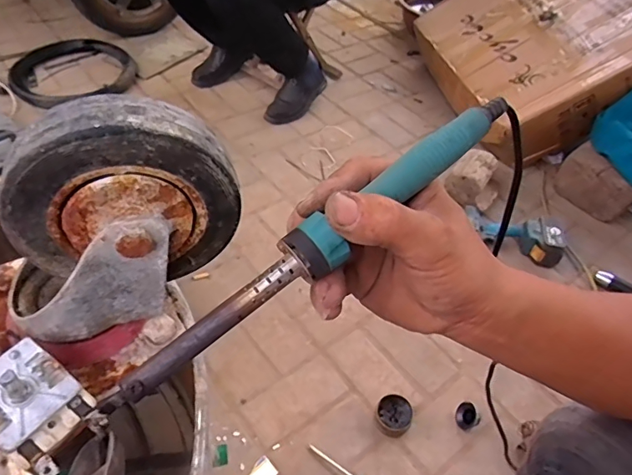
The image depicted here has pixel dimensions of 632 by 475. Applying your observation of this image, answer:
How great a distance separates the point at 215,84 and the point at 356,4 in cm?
86.3

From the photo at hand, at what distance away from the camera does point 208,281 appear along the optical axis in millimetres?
1020

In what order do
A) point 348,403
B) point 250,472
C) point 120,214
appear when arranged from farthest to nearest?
point 348,403 → point 250,472 → point 120,214

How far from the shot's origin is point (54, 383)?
0.200m

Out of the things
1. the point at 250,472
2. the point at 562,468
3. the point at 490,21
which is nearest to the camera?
the point at 562,468

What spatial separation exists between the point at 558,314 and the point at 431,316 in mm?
85

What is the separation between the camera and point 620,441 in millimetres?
344

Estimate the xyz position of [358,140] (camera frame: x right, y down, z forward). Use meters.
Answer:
(0.125, -0.285, 1.392)

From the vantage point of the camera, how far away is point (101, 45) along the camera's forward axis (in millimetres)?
1561

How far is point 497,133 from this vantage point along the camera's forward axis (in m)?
1.275

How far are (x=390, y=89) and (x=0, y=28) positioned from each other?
1370mm

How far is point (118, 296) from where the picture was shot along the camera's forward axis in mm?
227

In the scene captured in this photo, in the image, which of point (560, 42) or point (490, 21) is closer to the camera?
point (560, 42)

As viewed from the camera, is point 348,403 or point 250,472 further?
point 348,403

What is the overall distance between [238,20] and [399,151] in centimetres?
56.7

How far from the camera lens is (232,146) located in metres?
1.308

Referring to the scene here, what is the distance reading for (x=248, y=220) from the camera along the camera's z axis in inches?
44.23

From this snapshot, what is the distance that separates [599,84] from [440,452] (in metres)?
0.964

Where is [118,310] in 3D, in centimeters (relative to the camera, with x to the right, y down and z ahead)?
(-9.9, 3.6, 23.3)

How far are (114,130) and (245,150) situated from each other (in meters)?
1.165

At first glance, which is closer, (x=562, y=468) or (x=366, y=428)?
(x=562, y=468)

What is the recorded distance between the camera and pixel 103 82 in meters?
1.508

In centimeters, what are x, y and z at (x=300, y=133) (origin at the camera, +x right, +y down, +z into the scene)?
(-4.6, -31.0, 140.3)
